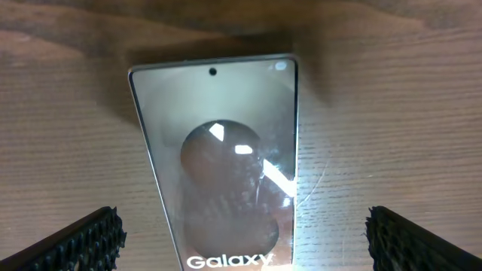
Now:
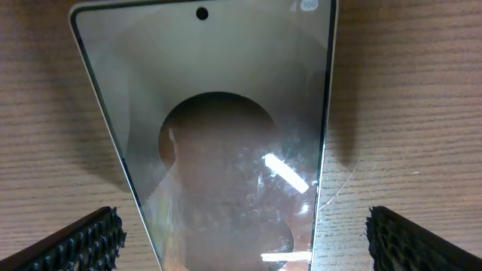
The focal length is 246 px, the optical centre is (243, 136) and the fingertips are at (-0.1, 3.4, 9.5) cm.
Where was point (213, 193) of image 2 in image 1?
[217, 191]
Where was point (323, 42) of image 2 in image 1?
[291, 87]
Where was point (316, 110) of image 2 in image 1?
[290, 131]
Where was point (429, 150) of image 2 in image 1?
[378, 159]
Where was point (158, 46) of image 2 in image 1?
[184, 93]
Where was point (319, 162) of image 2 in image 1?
[294, 169]
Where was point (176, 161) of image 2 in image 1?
[192, 168]
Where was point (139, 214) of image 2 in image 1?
[163, 210]
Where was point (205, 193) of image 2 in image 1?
[211, 191]
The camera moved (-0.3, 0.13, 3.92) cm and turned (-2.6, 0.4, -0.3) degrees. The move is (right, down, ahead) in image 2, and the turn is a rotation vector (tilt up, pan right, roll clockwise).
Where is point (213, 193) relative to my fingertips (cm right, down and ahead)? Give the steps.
Match in image 1: (217, 191)
Lens distortion: small
Without the rotation = (217, 191) rotated by (2.6, -0.4, 0.3) degrees = (215, 179)
Shift in y = 179 - 193 = -14 px
Pixels from centre = 179 - 136 = 43 px
Depth = (focal length · move down - pixels from centre · move ahead) / shift = (246 · 0.13 - 43 · 3.92) / (-14) = (31.98 - 168.56) / (-14) = -136.58 / (-14) = 9.8 cm
Right of the camera = (x - centre x) · depth / focal length = (213 - 243) · 9.8 / 246 = -1.2 cm
Down from the camera = (y - centre y) · depth / focal length = (193 - 136) · 9.8 / 246 = 2.3 cm
From the fingertips = (right, down, depth) - fingertips = (-1.2, 2.3, 9.8) - (-0.1, 3.4, 9.5) = (-1.1, -1.1, 0.3) cm
Between the fingers? maybe
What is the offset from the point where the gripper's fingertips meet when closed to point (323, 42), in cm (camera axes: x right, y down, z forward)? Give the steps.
Match in image 1: (291, 87)
Lens distortion: small
Without the rotation = (291, 87) rotated by (2.6, -0.4, 0.3) degrees = (290, 76)
Shift in y = 76 - 42 = 34 px
Pixels from centre = 76 - 136 = -60 px
Depth = (focal length · move down - pixels from centre · move ahead) / shift = (246 · 0.13 - (-60) · 3.92) / 34 = (31.98 - (-235.2)) / 34 = 267.18 / 34 = 7.9 cm
Right of the camera = (x - centre x) · depth / focal length = (323 - 243) · 7.9 / 246 = 2.6 cm
Down from the camera = (y - centre y) · depth / focal length = (42 - 136) · 7.9 / 246 = -3.0 cm
From the fingertips = (right, down, depth) - fingertips = (2.6, -3.0, 7.9) - (-0.1, 3.4, 9.5) = (2.7, -6.4, -1.6) cm
Between the fingers? no
